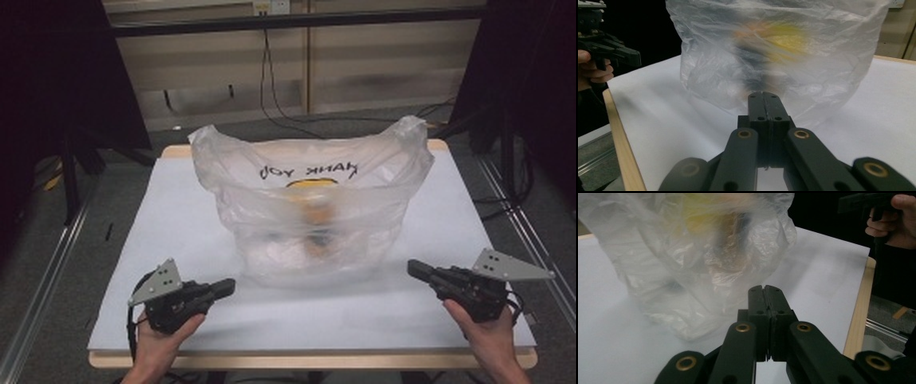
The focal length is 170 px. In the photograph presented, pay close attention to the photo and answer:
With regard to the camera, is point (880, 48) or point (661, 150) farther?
point (880, 48)

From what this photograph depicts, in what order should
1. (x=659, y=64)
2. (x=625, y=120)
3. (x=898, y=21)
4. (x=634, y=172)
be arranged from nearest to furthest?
(x=634, y=172) → (x=625, y=120) → (x=659, y=64) → (x=898, y=21)

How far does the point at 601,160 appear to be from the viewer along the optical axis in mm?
1196

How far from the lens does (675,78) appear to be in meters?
0.463

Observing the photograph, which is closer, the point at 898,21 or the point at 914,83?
the point at 914,83

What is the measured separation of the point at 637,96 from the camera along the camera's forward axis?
0.404 meters

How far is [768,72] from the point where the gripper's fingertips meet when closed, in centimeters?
9.1

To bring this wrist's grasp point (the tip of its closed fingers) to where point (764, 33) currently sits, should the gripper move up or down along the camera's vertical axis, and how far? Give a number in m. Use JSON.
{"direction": "up", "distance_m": 0.070}

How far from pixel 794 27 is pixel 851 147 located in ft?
0.537

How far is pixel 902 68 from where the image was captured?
0.355 metres

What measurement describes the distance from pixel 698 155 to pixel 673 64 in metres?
0.396

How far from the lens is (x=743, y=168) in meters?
0.052

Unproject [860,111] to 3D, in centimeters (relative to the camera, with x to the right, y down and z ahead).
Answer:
(17.7, 2.4, 26.8)

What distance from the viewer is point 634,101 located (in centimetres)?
38.7

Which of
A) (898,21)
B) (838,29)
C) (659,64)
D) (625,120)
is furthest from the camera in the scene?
(898,21)

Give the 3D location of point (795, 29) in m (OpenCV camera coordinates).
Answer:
(0.047, -0.064, 0.166)

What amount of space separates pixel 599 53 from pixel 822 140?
389 millimetres

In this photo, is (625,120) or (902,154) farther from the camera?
(625,120)

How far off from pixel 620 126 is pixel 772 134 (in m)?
0.348

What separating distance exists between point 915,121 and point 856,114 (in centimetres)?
7.0

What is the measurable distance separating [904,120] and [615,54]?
47.1cm

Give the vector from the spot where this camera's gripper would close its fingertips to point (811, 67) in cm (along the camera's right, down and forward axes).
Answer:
(5.7, -3.5, 6.5)

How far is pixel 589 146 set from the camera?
132.5cm

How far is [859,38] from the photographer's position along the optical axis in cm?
15.4

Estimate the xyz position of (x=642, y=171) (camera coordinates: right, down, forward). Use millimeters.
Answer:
(-136, 100, 226)

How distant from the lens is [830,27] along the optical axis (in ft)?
0.514

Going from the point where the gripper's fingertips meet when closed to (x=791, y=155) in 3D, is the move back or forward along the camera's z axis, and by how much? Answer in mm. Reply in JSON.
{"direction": "back", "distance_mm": 49}
